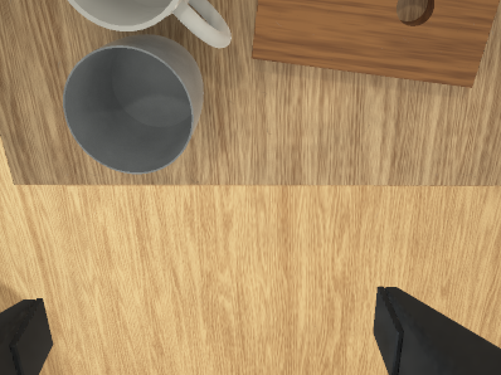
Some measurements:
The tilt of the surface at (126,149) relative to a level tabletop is 87 deg.
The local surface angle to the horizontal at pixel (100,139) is 88 deg.
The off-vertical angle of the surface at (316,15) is 90 deg.
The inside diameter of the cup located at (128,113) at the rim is 8.2 cm.
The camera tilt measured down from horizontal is 64 deg.
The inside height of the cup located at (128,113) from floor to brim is 7.3 cm.
